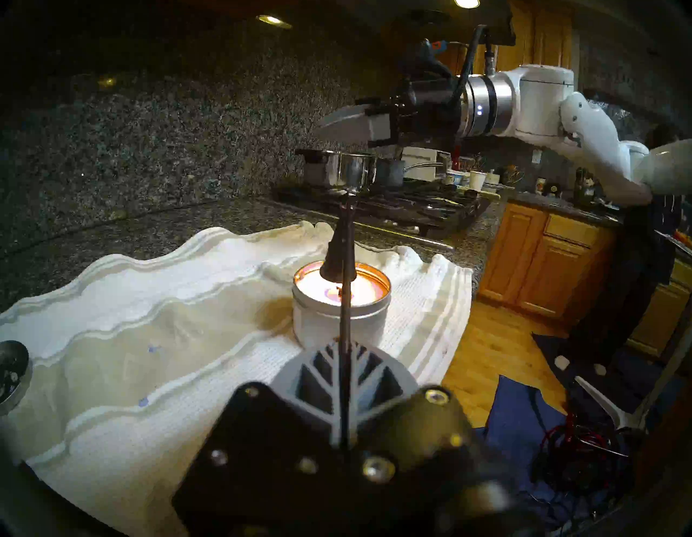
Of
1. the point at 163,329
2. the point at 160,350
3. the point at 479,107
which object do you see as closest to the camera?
the point at 160,350

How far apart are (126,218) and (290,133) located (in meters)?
0.515

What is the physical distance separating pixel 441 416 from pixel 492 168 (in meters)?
2.532

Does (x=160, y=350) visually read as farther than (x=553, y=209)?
No

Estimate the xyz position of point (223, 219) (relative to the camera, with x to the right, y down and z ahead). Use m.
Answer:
(-0.247, -0.098, 0.519)

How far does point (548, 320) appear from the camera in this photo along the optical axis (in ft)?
5.745

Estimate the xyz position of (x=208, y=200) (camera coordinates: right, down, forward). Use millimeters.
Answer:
(-337, -165, 620)

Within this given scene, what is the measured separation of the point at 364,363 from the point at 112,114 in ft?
1.991

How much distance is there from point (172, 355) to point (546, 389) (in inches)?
65.52

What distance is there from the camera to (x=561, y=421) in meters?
0.980

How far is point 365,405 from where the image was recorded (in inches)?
3.30

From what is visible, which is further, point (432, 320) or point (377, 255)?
point (377, 255)

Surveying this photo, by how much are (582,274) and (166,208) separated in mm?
2234

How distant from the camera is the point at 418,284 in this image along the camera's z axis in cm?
31.5

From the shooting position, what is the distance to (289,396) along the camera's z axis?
0.261 feet

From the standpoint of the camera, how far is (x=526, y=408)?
1.075m

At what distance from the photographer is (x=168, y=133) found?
1.609 feet

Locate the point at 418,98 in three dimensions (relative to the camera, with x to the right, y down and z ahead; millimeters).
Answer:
(79, -182, 266)

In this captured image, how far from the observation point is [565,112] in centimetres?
25.2

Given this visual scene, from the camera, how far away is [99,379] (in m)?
0.149

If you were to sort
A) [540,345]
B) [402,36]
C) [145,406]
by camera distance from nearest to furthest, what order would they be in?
[145,406]
[402,36]
[540,345]

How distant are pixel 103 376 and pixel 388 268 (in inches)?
12.32

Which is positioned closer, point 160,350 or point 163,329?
point 160,350
